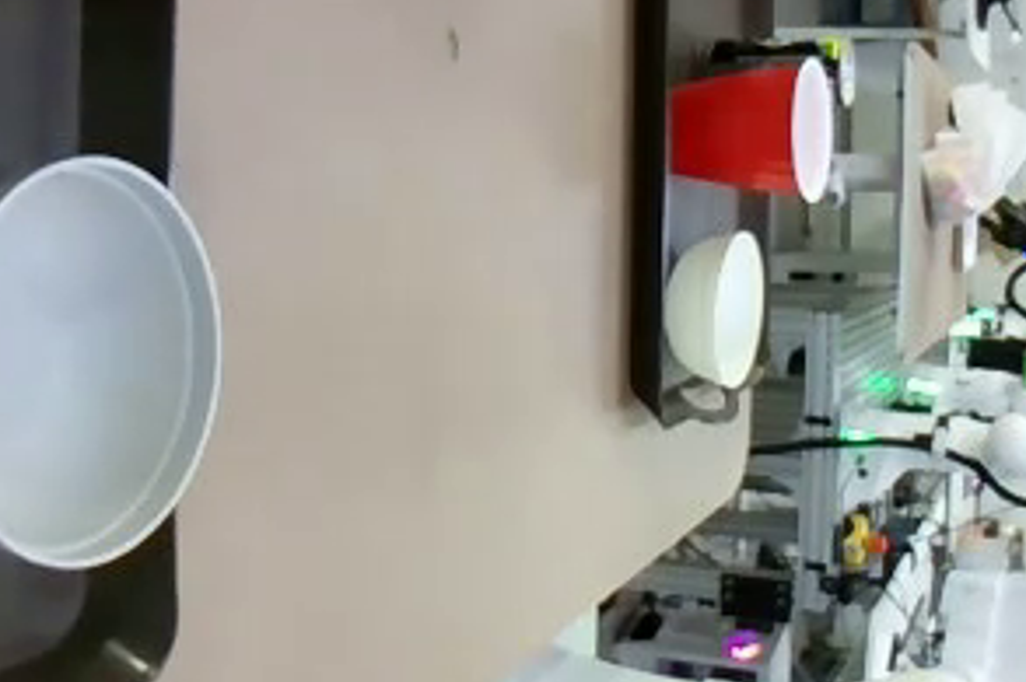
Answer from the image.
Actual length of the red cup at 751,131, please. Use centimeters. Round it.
11 centimeters.
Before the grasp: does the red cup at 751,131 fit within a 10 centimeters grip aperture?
Yes.
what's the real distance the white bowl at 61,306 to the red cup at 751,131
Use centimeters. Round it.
56 centimeters.
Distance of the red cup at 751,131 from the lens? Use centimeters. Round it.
83 centimeters.
